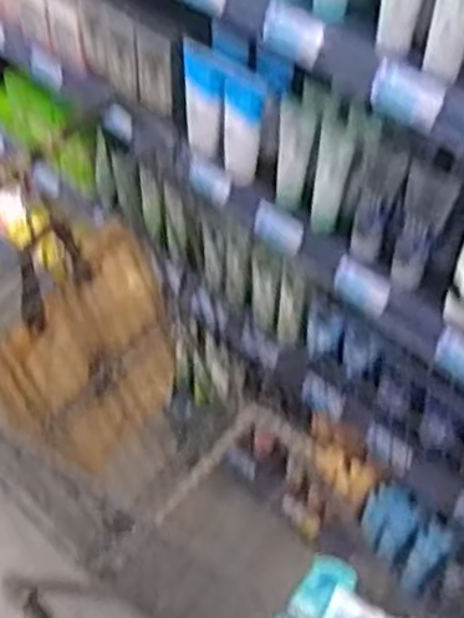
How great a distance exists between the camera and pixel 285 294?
133.9cm

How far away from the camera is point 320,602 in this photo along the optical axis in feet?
3.43

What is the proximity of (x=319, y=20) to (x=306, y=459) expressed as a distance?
27.37 inches

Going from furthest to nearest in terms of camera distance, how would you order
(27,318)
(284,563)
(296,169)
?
(284,563) → (296,169) → (27,318)

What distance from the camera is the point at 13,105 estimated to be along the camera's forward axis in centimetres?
167.6

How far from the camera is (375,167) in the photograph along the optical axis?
105.9 centimetres

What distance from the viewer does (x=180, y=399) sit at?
5.632 feet

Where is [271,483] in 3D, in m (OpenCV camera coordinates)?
(0.077, 0.344, 1.562)

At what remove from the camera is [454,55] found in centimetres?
85.9

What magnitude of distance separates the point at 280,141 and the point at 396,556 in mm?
724

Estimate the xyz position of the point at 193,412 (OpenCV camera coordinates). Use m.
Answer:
(-0.083, 0.222, 1.704)

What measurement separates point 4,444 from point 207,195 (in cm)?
49.0

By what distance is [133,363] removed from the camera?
1.17m

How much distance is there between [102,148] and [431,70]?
0.79m

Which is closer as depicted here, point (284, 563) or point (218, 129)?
point (218, 129)

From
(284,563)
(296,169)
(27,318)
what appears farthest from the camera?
(284,563)

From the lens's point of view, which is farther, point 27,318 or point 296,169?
point 296,169

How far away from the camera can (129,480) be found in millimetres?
1161

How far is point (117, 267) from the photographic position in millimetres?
1123

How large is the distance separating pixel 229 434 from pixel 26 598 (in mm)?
511

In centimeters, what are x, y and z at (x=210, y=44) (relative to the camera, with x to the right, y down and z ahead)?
(-3.2, -36.7, 119.5)

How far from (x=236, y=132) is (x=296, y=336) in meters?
0.34
